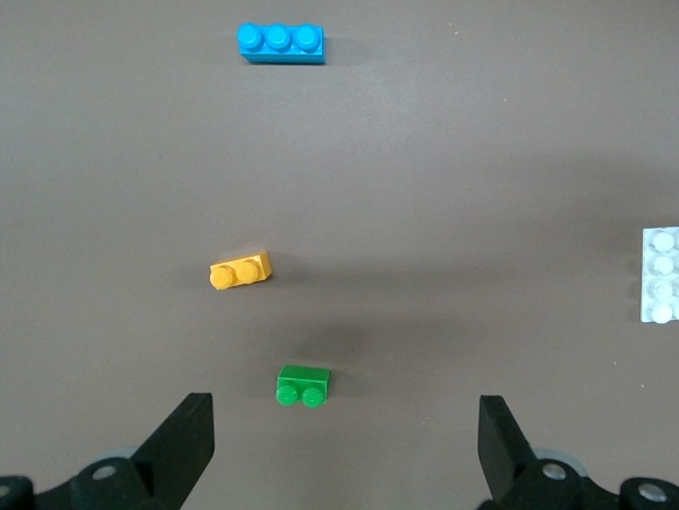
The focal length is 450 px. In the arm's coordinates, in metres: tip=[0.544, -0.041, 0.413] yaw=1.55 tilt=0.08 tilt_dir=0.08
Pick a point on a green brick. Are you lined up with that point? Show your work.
Green brick: pixel (305, 384)
Going straight down, the gripper lands at: (366, 228)
Offset right in the picture ≈ -0.080 m
Offset up in the picture ≈ -0.189 m
Picture right, in the arm's axes = (cos(yaw), sin(yaw)) = (cos(1.55), sin(1.55)) = (0.021, 1.000)
Picture up, in the arm's axes = (-sin(yaw), cos(yaw)) = (-1.000, 0.021)
Move = offset right × picture right + offset up × picture up = -0.080 × (0.021, 1.000) + (-0.189) × (-1.000, 0.021) = (0.187, -0.084) m
Target = tip + move = (0.544, -0.041) + (0.187, -0.084) = (0.731, -0.125) m
Length of the move = √(0.187² + (-0.084)²) = 0.205 m
Lined up (within 0.02 m)? 0.205 ≥ 0.02, so no
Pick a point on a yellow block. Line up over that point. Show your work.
Yellow block: pixel (229, 273)
Going straight down, the gripper lands at: (366, 228)
Offset right in the picture ≈ -0.162 m
Offset up in the picture ≈ -0.042 m
Picture right, in the arm's axes = (cos(yaw), sin(yaw)) = (cos(1.55), sin(1.55)) = (0.021, 1.000)
Picture up, in the arm's axes = (-sin(yaw), cos(yaw)) = (-1.000, 0.021)
Move = offset right × picture right + offset up × picture up = -0.162 × (0.021, 1.000) + (-0.042) × (-1.000, 0.021) = (0.039, -0.163) m
Target = tip + move = (0.544, -0.041) + (0.039, -0.163) = (0.583, -0.204) m
Length of the move = √(0.039² + (-0.163)²) = 0.168 m
Lined up before the move (within 0.02 m)? 0.168 ≥ 0.02, so no
